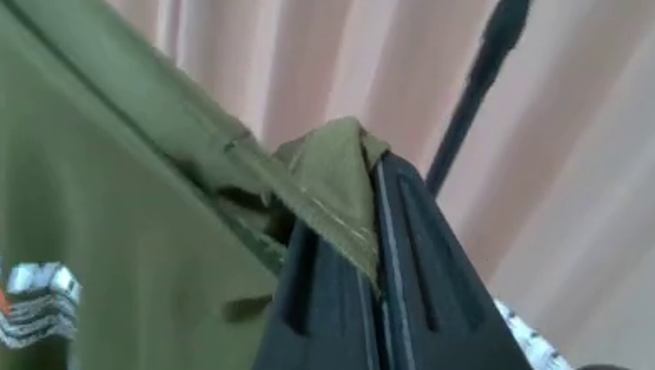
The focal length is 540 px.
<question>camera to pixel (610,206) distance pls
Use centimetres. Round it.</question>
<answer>79</answer>
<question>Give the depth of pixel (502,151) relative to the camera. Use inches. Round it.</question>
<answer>32</answer>
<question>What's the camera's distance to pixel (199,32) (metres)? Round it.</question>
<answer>0.91</answer>
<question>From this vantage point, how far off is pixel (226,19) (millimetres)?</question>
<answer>886</answer>
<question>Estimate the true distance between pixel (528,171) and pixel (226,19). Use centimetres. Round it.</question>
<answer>53</answer>
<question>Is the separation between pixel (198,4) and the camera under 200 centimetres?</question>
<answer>Yes</answer>
